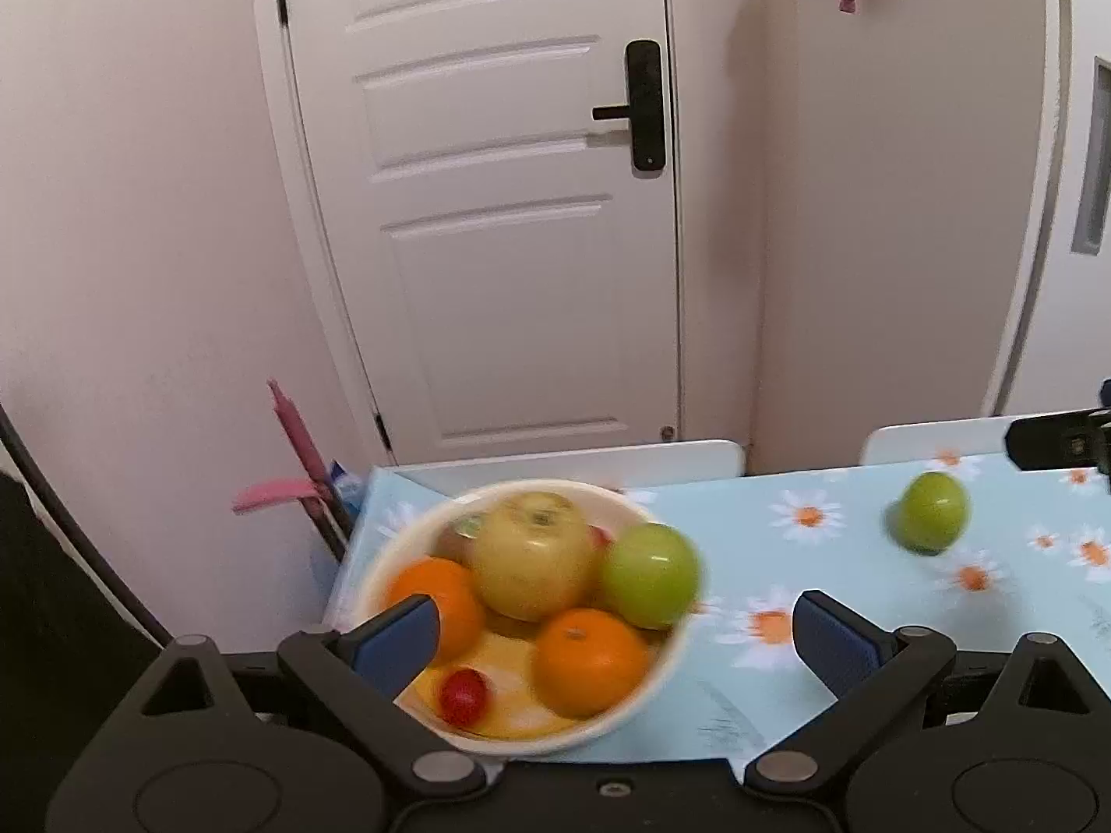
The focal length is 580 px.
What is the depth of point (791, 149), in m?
0.90
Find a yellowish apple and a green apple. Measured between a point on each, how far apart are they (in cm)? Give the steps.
Yellowish apple: at (534, 555), depth ~ 28.7 cm
Green apple: at (650, 574), depth ~ 27.7 cm
Difference in the image plane ~ 5.8 cm
Depth difference = 28.7 - 27.7 = 1.0 cm
Total distance = sqrt(difference in the image plane**2 + depth difference**2) = sqrt(5.8**2 + 1.0**2) = 5.9 cm
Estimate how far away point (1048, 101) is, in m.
0.31
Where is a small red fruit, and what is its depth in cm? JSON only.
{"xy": [463, 694], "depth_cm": 27.4}
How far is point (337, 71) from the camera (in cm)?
86.3
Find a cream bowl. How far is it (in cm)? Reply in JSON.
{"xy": [539, 741], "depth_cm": 25.1}
